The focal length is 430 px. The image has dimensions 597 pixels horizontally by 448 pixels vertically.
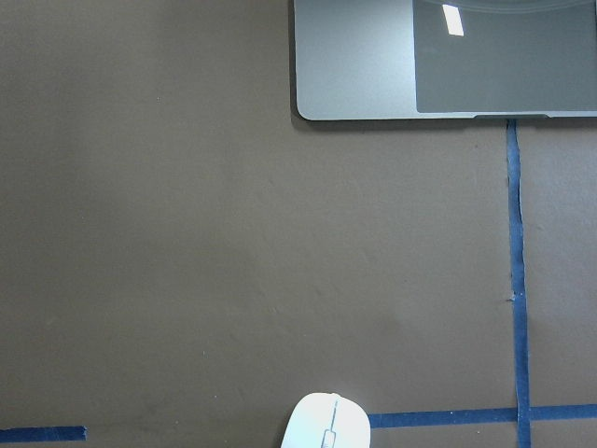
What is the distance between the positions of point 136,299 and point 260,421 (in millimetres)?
121

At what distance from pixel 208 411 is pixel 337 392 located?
90 mm

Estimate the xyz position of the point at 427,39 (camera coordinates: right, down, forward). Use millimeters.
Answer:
(93, -135, 314)

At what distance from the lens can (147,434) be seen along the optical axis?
29.7 centimetres

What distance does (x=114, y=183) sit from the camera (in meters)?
0.305

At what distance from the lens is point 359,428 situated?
28.4 centimetres

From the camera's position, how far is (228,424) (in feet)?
0.982

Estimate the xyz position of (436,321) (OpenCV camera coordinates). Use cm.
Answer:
(9.7, 6.7, 30.8)

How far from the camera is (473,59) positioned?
31.4cm

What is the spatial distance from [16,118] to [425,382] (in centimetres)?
34.3

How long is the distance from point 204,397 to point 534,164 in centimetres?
28.8

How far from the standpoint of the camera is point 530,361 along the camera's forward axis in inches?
12.16

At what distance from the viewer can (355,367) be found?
304 mm

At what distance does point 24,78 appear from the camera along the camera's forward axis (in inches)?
12.05

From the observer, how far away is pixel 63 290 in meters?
0.300

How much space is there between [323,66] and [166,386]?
0.250 metres

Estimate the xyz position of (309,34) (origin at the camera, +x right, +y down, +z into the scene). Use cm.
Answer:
(0.7, -13.8, 31.1)

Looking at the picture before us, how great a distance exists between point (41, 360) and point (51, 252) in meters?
0.074
